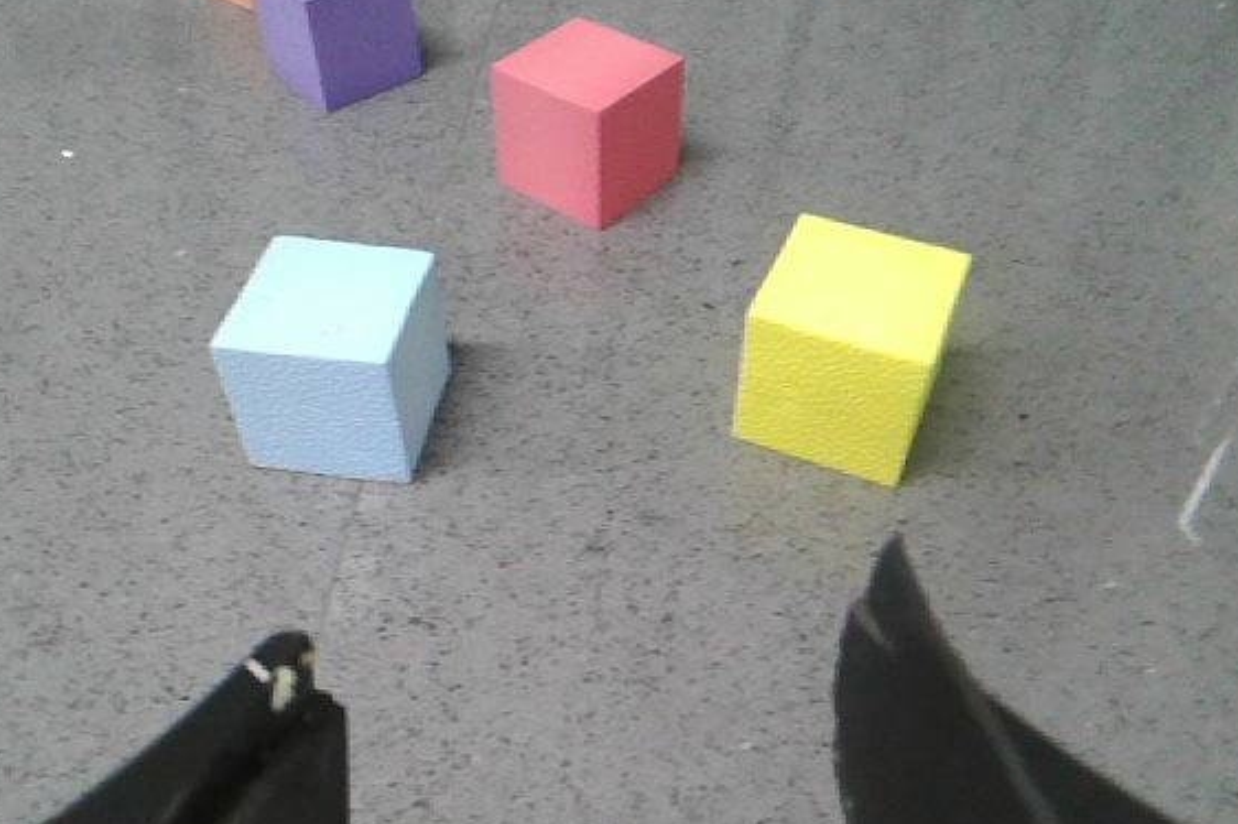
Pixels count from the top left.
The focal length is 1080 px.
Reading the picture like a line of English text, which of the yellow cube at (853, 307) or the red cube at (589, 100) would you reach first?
the red cube
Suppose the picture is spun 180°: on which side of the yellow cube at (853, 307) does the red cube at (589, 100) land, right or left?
right
